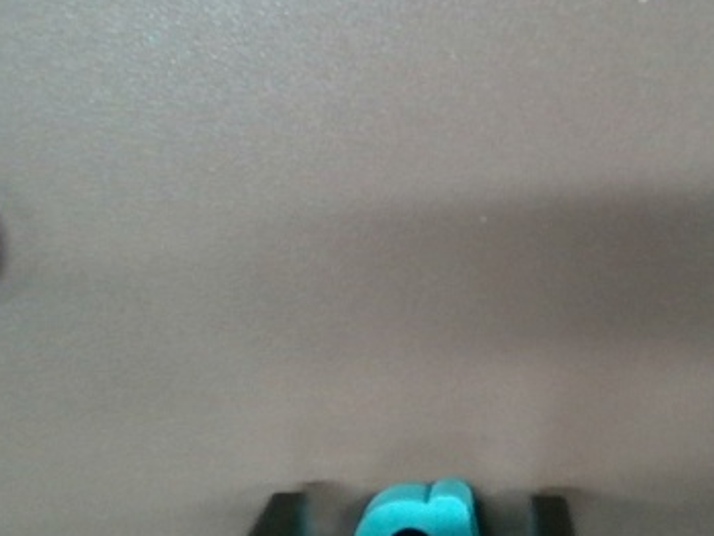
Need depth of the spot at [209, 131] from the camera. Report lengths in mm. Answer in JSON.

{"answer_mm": 156}

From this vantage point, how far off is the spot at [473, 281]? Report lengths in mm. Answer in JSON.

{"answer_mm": 151}

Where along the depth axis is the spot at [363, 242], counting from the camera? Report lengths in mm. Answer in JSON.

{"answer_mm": 154}

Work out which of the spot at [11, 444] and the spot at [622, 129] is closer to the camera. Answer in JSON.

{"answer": "spot at [622, 129]"}

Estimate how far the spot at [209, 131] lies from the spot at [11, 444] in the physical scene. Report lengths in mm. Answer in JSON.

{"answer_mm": 79}

